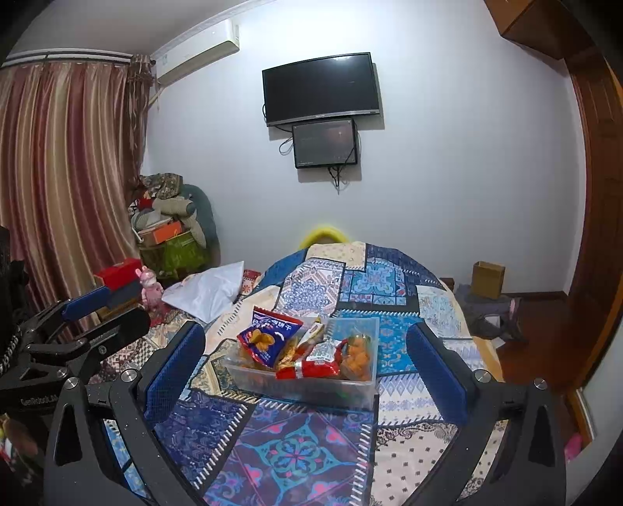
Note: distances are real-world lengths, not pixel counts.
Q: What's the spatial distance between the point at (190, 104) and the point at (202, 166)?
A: 1.9 ft
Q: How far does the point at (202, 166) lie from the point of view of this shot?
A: 5.6 ft
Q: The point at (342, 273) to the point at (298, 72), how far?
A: 4.3 ft
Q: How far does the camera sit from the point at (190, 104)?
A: 5.0 ft
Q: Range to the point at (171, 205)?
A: 5.4 ft
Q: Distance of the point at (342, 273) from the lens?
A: 2.4 ft
